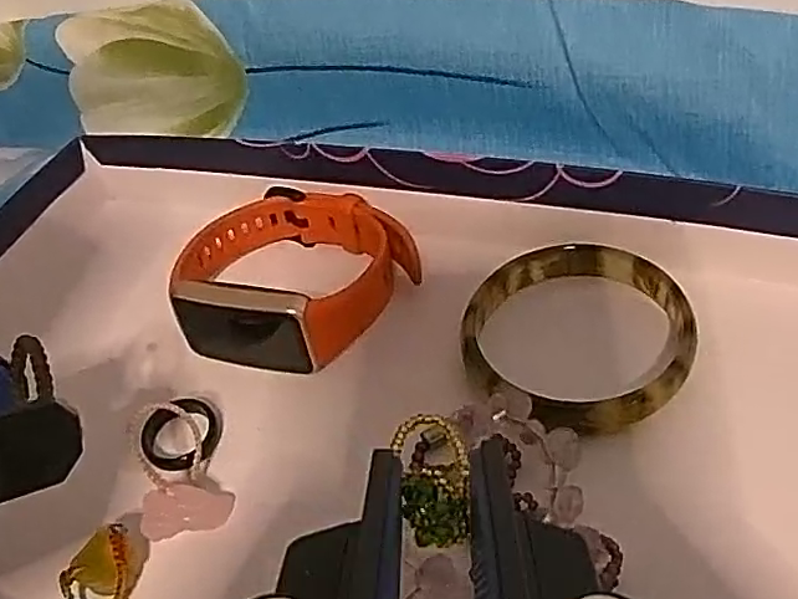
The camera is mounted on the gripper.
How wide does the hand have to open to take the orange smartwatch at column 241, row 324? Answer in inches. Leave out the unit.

2.6

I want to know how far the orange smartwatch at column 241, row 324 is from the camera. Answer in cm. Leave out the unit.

19.9

